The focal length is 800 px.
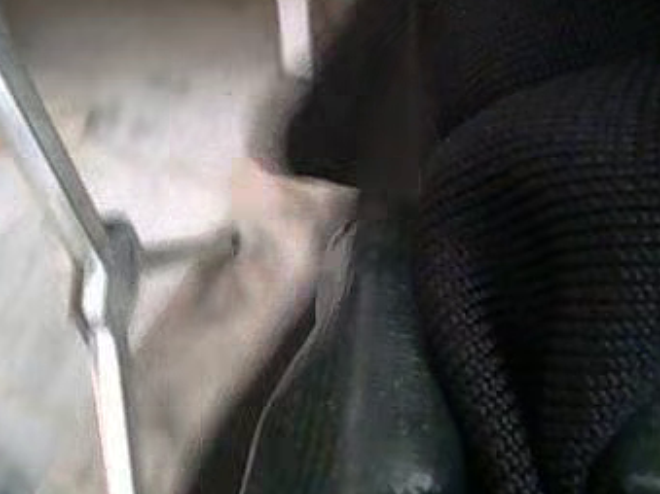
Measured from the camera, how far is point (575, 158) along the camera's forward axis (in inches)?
2.22

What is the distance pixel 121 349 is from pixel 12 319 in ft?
1.208

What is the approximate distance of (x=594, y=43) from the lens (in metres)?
0.066

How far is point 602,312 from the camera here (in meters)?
0.055

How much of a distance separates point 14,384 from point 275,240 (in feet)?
0.984

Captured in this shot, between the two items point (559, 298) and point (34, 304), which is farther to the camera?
point (34, 304)

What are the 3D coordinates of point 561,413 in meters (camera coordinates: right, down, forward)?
(0.017, 0.012, 0.057)

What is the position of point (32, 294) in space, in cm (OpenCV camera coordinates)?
(-31.7, 4.9, 89.4)

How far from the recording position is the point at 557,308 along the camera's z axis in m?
0.057

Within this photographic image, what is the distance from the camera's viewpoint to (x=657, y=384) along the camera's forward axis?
57mm

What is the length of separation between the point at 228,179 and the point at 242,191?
2.4 cm

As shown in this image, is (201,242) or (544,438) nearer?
(544,438)

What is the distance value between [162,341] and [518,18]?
817mm

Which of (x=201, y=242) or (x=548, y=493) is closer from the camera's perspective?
(x=548, y=493)

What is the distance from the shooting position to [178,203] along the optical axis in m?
0.946

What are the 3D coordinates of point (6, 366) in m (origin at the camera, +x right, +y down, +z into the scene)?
(-0.325, 0.120, 0.854)

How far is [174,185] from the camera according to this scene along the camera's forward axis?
96.1cm

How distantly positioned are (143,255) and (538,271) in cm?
56.0

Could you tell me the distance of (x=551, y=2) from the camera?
6.9 cm

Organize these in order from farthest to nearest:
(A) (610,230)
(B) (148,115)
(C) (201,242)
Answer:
(B) (148,115) > (C) (201,242) > (A) (610,230)

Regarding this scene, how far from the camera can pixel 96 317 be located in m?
0.542

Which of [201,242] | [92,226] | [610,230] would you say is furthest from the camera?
[201,242]
